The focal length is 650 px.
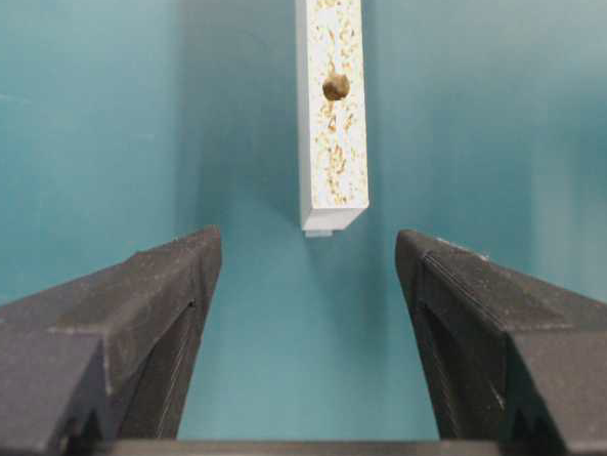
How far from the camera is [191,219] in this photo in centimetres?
22.0

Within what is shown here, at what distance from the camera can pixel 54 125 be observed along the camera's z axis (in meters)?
0.221

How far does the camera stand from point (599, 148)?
0.770ft

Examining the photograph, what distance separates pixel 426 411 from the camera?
0.713 ft

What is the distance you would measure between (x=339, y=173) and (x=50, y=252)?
0.345 feet

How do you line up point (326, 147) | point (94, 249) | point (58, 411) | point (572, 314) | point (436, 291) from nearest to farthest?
1. point (58, 411)
2. point (572, 314)
3. point (436, 291)
4. point (326, 147)
5. point (94, 249)

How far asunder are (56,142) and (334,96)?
0.100 meters

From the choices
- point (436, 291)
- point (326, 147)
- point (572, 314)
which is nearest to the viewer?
point (572, 314)

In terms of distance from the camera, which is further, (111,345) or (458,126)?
(458,126)

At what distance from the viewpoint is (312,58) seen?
178 mm

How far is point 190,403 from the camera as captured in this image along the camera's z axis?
8.36 inches

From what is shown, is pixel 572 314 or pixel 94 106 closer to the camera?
pixel 572 314

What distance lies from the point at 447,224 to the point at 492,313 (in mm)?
139

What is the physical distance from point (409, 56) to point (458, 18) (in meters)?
0.024

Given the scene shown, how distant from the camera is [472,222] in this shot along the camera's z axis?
8.96 inches

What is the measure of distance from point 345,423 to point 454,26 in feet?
0.478

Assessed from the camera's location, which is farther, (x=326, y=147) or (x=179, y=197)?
(x=179, y=197)

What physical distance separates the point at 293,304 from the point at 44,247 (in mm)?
85

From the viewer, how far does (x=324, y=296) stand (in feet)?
0.723

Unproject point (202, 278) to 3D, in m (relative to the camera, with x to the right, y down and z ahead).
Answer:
(-0.021, 0.010, 0.132)

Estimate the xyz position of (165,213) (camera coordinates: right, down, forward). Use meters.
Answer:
(-0.047, -0.005, 0.220)

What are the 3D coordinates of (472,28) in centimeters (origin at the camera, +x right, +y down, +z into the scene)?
(6.2, -7.3, 23.8)

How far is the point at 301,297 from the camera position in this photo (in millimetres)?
220
